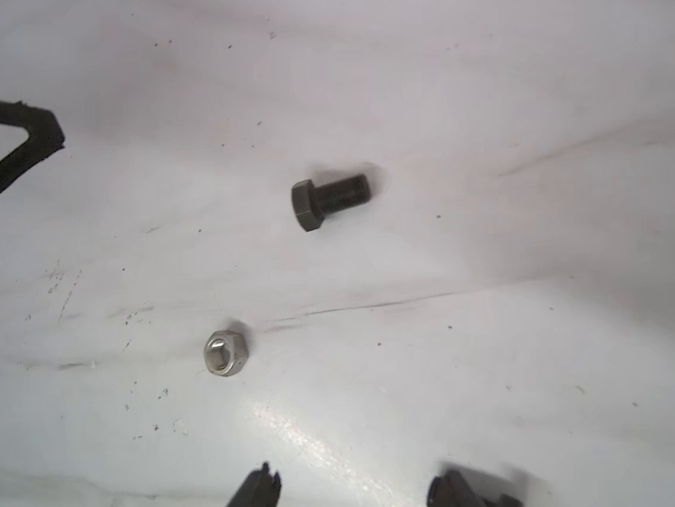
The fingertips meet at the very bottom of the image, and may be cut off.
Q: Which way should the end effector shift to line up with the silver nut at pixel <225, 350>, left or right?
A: Left.
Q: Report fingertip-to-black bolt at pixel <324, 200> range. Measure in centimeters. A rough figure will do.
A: Approx. 14 cm.
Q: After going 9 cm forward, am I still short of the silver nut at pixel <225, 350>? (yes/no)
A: Yes.
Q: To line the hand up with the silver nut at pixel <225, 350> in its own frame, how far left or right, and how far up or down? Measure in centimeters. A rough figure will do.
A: 7 cm to the left, 6 cm down.
